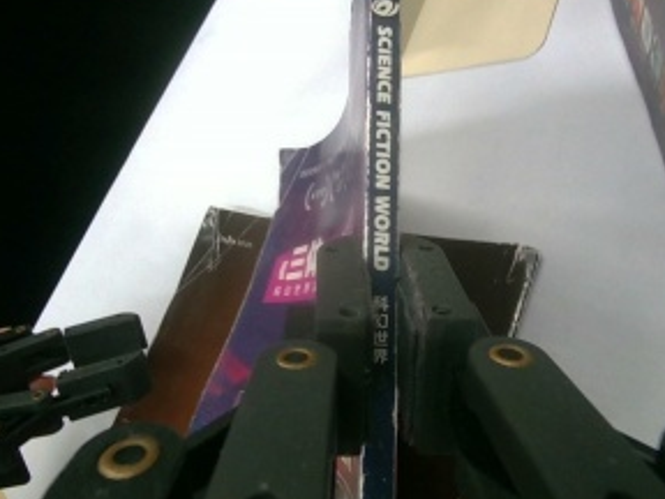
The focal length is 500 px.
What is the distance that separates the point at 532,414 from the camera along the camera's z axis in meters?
0.059

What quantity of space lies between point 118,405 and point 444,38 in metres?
0.257

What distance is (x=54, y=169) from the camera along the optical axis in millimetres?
1077

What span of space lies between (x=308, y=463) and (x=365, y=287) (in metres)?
0.040

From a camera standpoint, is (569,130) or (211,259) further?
(211,259)

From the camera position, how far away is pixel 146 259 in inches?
14.60

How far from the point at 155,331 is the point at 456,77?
0.781 feet

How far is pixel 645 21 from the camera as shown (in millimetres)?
171

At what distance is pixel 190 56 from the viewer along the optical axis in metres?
0.491

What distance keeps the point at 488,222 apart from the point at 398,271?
4.94 inches

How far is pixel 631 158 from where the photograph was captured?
186 mm

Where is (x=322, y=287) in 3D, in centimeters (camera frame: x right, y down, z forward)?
(-0.2, 0.7, 8.7)

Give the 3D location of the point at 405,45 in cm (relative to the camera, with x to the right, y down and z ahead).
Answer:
(4.3, -12.0, 29.2)

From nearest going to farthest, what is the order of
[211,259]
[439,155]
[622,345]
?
1. [622,345]
2. [439,155]
3. [211,259]

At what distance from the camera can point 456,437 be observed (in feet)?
0.265

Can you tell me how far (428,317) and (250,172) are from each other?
277mm

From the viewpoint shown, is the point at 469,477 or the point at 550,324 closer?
the point at 469,477

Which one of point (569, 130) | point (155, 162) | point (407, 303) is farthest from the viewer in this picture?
point (155, 162)

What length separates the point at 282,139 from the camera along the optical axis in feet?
1.081

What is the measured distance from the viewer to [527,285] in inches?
7.39

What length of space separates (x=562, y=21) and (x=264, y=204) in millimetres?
187

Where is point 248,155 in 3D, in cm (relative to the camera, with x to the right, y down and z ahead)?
(-5.8, -6.5, 34.8)
